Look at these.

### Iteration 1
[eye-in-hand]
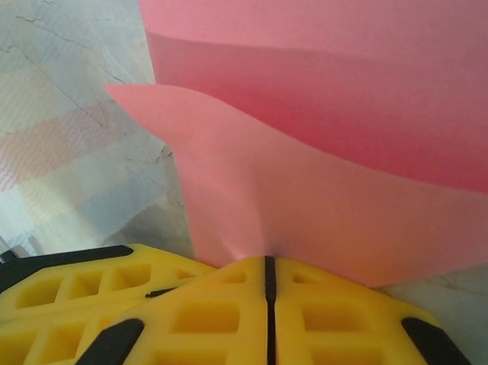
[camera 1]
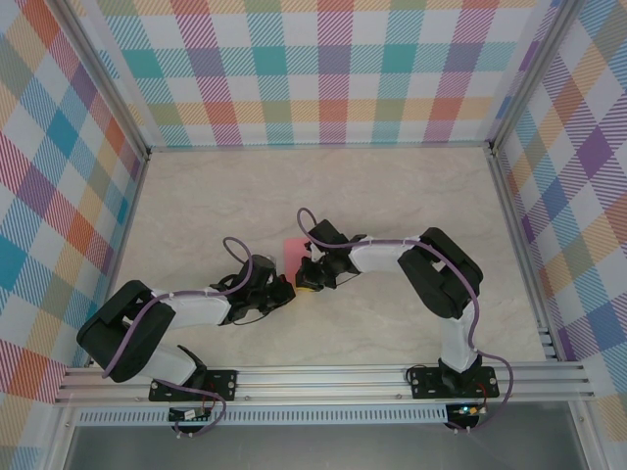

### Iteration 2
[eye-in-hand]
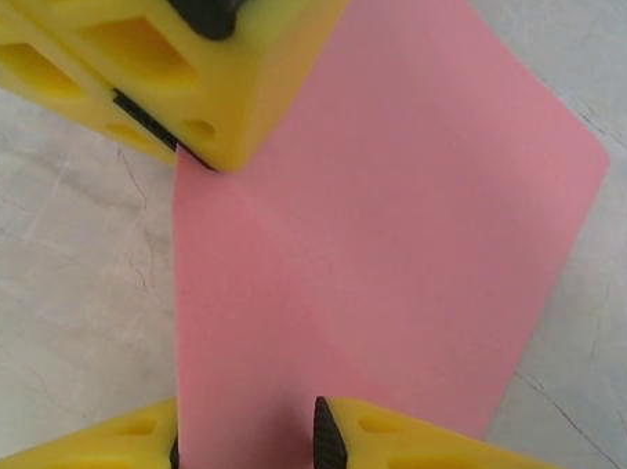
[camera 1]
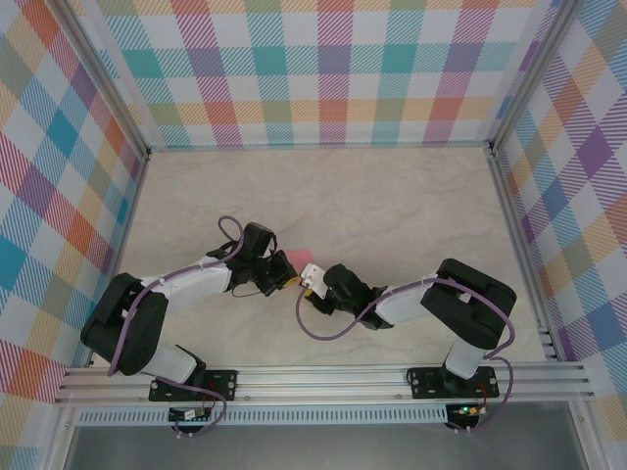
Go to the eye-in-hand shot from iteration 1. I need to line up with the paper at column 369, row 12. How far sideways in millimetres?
13 right
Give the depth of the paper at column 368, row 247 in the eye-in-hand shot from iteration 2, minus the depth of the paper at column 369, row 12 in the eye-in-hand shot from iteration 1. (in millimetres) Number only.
68
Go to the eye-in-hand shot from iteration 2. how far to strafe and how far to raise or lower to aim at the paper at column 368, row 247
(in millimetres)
25 right, 13 up
